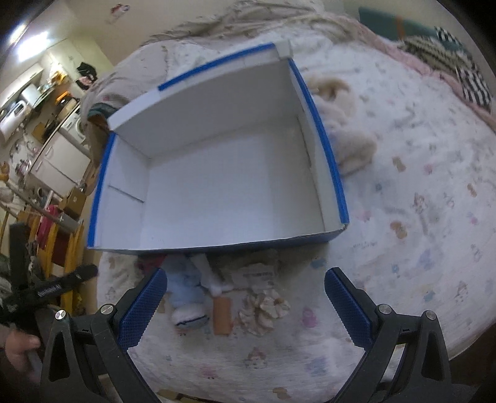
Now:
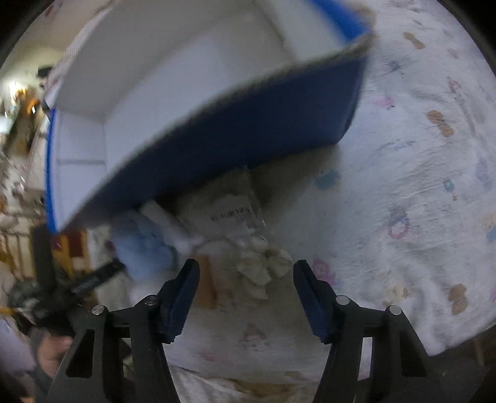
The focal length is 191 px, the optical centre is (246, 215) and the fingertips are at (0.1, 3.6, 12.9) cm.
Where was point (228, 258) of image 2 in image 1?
[247, 301]
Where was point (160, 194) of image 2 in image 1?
[210, 251]
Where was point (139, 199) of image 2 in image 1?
[193, 251]
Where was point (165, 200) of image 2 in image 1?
[211, 255]
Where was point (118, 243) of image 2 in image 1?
[166, 276]
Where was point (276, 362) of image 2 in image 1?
[269, 378]
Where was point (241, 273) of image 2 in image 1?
[255, 312]
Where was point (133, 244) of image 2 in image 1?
[179, 279]
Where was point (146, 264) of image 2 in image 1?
[185, 296]
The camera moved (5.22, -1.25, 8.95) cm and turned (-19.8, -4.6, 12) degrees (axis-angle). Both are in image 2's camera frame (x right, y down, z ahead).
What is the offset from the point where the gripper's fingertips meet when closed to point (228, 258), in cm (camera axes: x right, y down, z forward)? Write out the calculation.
In image 1: (247, 301)
Lens distortion: small
Without the rotation = (247, 301) rotated by (19.8, 4.6, -12) degrees = (272, 227)
Shift in x = 272 - 228 = 44 px
Pixels from centre = 272 - 246 = 26 px
Depth = (focal length * move right - pixels from centre * move ahead) / shift = (191 * 5.22 - 26 * 8.95) / 44 = (997.02 - 232.7) / 44 = 764.32 / 44 = 17.4 cm
Right of the camera = (x - centre x) * depth / focal length = (228 - 246) * 17.4 / 191 = -1.6 cm
Down from the camera = (y - centre y) * depth / focal length = (258 - 215) * 17.4 / 191 = 3.9 cm
Offset = (right, down, depth) - fingertips = (-1.6, 3.9, 17.4) - (0.1, 3.6, 12.9) = (-1.7, 0.3, 4.5) cm
Between the fingers? no
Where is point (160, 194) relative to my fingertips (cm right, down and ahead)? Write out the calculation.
In image 1: (210, 251)
Lens distortion: too large to triangulate
Depth ~ 14.2 cm
Right of the camera ~ -6.9 cm
Down from the camera ~ -1.7 cm
Offset = (right, down, depth) - fingertips = (-6.9, -1.7, 14.2) - (0.1, 3.6, 12.9) = (-7.0, -5.3, 1.3) cm
Between the fingers? no
